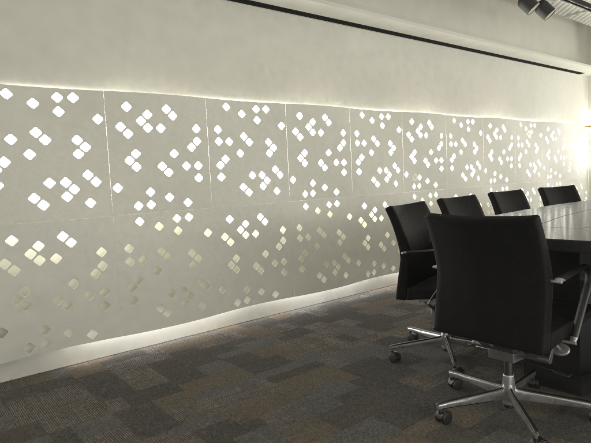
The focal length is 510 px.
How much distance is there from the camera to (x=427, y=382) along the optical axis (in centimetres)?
222

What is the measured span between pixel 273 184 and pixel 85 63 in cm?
130

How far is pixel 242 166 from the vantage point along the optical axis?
3193mm

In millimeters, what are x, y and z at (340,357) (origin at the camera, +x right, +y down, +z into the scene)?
(227, 684, 2565)

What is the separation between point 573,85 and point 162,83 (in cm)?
534

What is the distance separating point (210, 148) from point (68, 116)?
806 mm

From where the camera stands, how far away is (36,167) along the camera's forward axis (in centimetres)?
246

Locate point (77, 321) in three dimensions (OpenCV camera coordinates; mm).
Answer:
(-1116, 510, 2622)

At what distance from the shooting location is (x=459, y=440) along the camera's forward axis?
5.64 ft

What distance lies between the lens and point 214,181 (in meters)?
3.08

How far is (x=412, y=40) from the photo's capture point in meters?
4.28

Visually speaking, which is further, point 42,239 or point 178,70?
point 178,70

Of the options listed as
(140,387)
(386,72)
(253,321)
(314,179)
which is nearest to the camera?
(140,387)

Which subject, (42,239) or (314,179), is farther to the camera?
(314,179)

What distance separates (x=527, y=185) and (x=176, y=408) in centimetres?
458

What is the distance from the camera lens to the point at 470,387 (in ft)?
7.00

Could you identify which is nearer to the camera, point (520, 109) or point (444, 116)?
point (444, 116)

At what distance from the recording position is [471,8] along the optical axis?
15.8 feet

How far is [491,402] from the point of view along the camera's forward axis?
199 centimetres

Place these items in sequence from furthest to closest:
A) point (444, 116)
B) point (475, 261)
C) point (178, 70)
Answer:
point (444, 116), point (178, 70), point (475, 261)

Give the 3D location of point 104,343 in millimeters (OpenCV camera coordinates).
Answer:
(-1031, 658, 2757)

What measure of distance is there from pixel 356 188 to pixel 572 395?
7.03 ft

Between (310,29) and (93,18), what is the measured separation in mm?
1504
